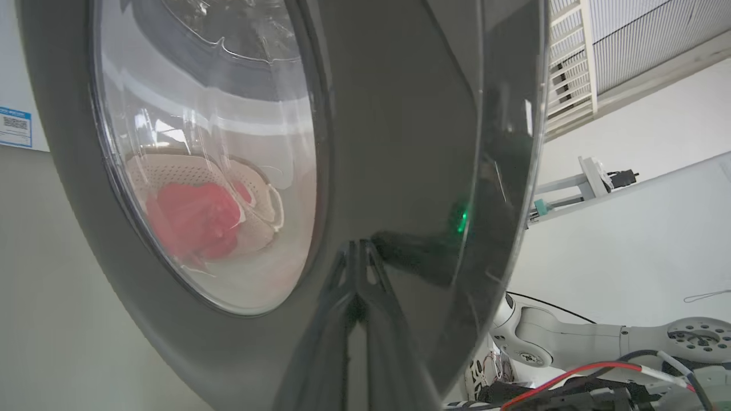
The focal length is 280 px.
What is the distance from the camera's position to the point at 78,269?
0.432 meters

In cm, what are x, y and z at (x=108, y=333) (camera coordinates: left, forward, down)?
(40.4, 43.1, 21.3)

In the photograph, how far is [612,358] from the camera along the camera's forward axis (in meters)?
0.369

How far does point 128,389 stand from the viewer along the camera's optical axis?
1.385 feet

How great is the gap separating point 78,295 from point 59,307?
0.027 m

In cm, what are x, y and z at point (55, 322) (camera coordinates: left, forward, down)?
(45.3, 39.1, 18.2)

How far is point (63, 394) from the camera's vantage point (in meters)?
0.368

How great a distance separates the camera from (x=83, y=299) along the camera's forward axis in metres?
0.424

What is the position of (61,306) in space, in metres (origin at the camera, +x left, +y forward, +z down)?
(0.453, 0.402, 0.161)

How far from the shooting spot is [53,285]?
1.322ft

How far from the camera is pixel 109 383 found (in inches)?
16.14

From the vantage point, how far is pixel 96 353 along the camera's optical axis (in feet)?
1.355

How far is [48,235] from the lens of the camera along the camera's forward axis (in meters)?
0.417
